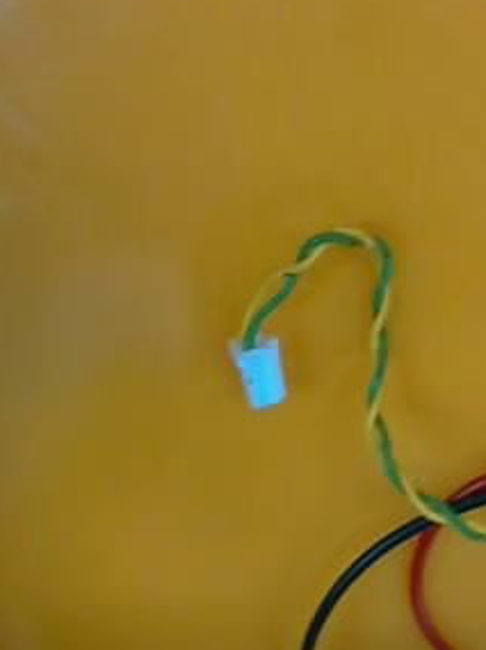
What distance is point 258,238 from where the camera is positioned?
0.367ft

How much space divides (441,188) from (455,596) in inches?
2.36

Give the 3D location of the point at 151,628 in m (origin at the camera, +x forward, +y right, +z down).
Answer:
(0.140, -0.015, 0.048)

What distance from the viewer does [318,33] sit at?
0.10m

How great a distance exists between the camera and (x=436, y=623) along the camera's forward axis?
130 millimetres

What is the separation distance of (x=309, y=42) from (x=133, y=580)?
0.268ft

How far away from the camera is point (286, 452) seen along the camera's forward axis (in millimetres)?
123

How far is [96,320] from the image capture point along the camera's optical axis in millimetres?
120

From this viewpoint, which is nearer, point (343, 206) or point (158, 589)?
point (343, 206)

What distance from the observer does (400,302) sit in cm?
11.2

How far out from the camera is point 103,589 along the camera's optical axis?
0.14m

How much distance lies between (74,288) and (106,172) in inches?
0.63

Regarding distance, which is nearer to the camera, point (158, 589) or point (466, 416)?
point (466, 416)

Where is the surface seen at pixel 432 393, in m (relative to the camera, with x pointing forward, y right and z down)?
(0.116, 0.025, 0.009)

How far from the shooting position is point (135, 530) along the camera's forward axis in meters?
0.13
